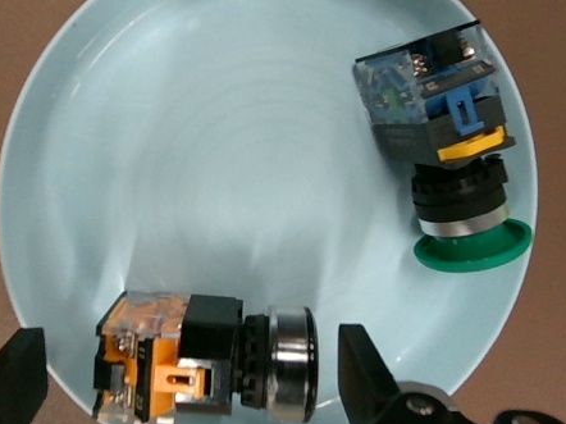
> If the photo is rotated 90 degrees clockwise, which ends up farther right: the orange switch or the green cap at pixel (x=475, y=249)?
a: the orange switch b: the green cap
b
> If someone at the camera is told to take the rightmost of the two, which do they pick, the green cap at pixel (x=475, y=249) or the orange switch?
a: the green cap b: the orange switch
a
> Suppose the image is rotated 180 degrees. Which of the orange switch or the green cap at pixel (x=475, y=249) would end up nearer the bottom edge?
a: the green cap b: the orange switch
a
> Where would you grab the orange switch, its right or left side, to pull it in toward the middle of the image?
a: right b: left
a
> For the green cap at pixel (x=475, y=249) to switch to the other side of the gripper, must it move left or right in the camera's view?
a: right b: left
b
